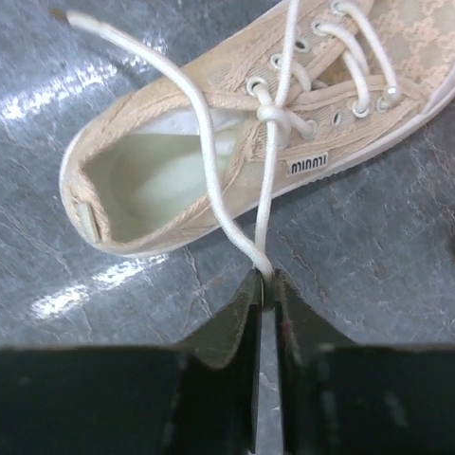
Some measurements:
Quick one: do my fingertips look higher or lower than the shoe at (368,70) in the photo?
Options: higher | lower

lower

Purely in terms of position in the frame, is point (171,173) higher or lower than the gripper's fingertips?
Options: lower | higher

higher

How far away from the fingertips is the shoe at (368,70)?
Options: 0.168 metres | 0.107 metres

0.107 metres

